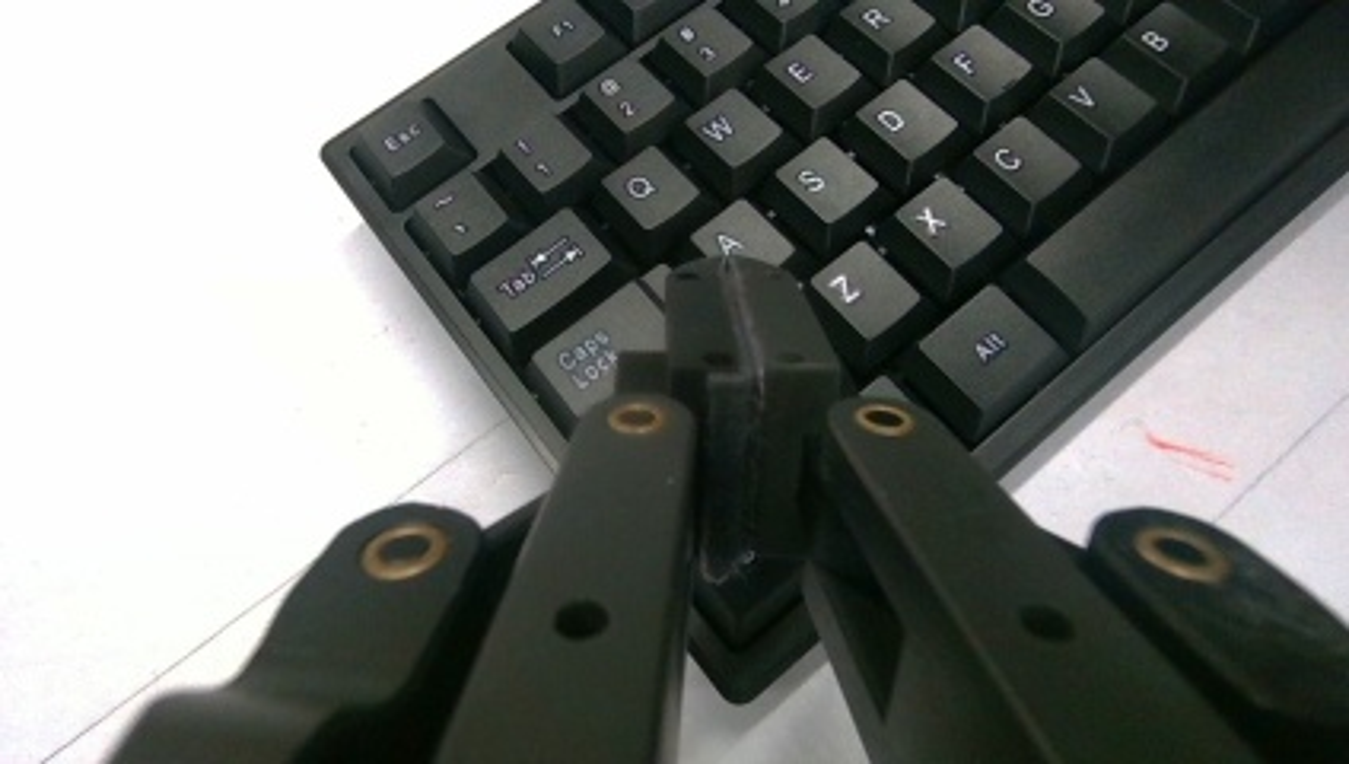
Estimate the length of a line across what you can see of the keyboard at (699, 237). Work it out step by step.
Actual span ≈ 15.4 cm
Endpoints: (380, 237), (1267, 237)
Apparent span = 1267 - 380 = 887 px
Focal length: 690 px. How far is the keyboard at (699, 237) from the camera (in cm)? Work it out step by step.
Distance = focal length * actual span / apparent span = 690 * 15.4 / 887 = 12.0 cm
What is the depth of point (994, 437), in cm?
10.5
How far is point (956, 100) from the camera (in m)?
0.124
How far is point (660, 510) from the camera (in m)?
0.062
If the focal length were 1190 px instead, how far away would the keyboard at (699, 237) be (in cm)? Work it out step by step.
Distance = focal length * actual span / apparent span = 1190 * 15.4 / 887 = 20.7 cm
